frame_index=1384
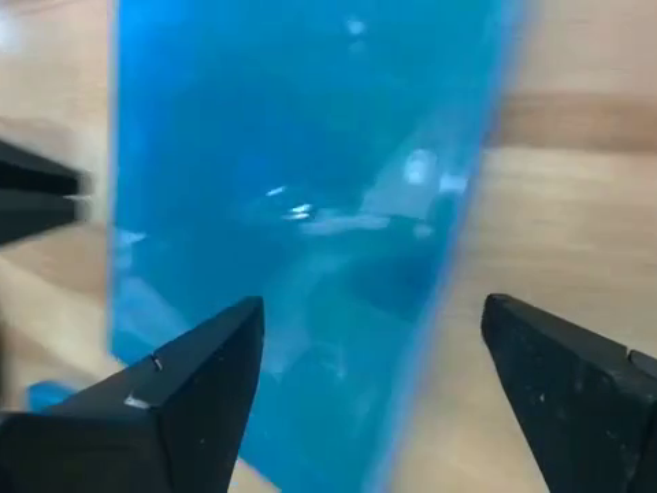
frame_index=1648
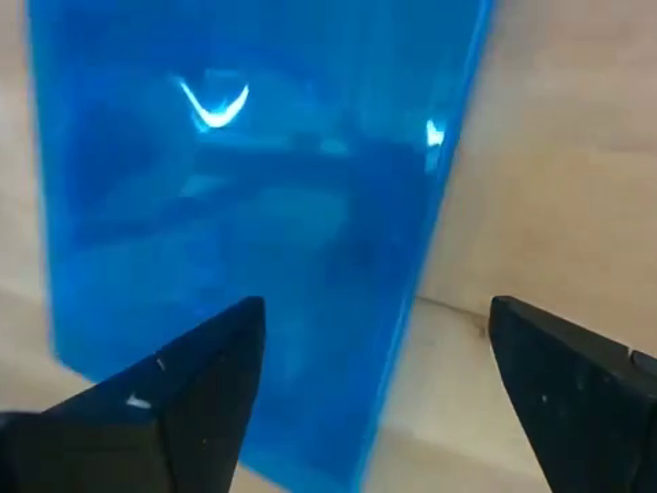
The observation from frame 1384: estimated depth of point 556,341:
8.2 cm
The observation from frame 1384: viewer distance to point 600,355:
7.4 cm
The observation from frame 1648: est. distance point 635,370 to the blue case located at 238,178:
11.2 cm
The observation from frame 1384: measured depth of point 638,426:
6.3 cm
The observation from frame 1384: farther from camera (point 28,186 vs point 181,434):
point 28,186
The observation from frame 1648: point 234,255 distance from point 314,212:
3.3 cm
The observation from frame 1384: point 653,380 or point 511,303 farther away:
point 511,303
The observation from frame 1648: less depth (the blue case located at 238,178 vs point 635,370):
point 635,370
